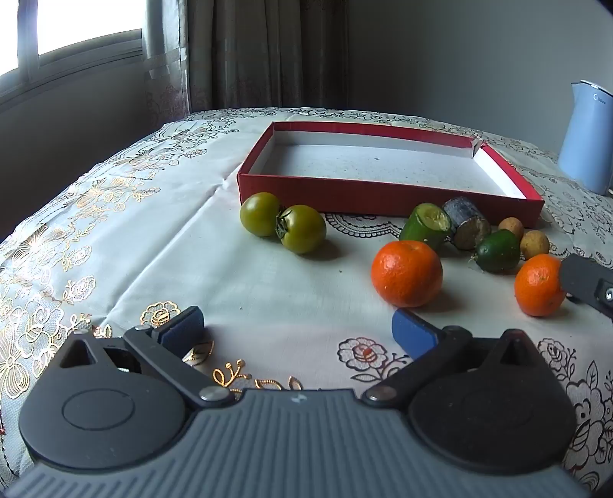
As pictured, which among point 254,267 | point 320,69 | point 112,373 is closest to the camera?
point 112,373

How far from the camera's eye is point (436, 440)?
0.041 metres

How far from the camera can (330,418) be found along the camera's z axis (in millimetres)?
53

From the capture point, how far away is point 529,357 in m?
0.063

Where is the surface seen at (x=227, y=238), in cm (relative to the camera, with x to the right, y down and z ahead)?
(-5.7, -0.4, 22.1)

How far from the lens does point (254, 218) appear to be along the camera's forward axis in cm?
20.6

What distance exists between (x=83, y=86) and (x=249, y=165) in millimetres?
689

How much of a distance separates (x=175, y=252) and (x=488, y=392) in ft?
0.695

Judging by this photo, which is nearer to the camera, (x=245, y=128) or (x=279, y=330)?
(x=279, y=330)

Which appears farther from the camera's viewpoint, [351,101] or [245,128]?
[351,101]

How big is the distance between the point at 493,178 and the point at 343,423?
0.387 m

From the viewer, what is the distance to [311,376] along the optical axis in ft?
0.418

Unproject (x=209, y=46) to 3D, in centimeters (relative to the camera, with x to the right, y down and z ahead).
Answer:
(-24.1, -53.1, 61.1)

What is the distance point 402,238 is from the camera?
207 mm

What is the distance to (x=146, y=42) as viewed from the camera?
1.871 ft

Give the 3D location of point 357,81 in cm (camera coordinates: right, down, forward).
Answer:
(27.5, -75.5, 116.5)

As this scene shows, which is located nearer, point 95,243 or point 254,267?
point 254,267

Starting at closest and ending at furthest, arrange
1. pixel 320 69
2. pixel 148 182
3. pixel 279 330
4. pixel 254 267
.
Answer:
pixel 279 330 < pixel 254 267 < pixel 148 182 < pixel 320 69

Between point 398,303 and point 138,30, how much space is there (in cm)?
93.8

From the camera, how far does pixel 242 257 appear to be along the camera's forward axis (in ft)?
0.665

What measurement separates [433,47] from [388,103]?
1.146ft

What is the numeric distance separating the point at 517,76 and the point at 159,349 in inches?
50.64

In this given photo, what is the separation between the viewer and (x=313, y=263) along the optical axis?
19.7 cm
